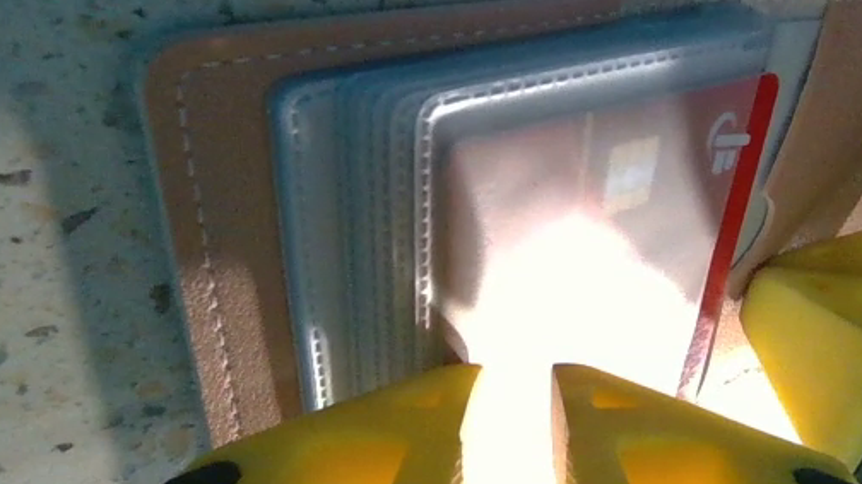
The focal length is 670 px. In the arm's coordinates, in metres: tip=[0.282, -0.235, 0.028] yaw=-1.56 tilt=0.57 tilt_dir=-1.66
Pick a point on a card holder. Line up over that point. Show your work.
Card holder: pixel (214, 257)
Going straight down, the gripper lands at: (497, 376)
Offset right in the image ≈ -0.031 m
Offset up in the image ≈ 0.028 m
Image right, in the arm's axes = (cos(yaw), sin(yaw)) = (cos(-1.56), sin(-1.56)) = (0.011, -1.000)
Image up, in the arm's axes = (-sin(yaw), cos(yaw)) = (1.000, 0.011)
Move = offset right * image right + offset up * image up = -0.031 * (0.011, -1.000) + 0.028 * (1.000, 0.011) = (0.028, 0.031) m
New position = tip + move = (0.282, -0.235) + (0.028, 0.031) = (0.310, -0.204) m
Distance to move = sqrt(0.028^2 + 0.031^2) = 0.042 m
Lined up before the move (within 0.02 m)? 0.042 >= 0.02, so no
